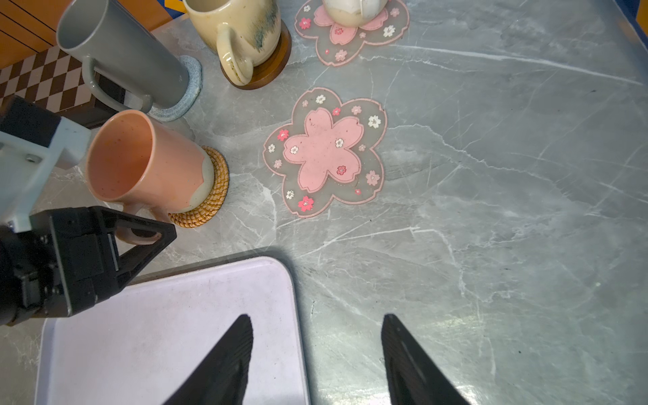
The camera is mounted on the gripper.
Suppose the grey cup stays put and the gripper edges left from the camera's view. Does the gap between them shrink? yes
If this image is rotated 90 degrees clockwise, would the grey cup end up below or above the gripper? above
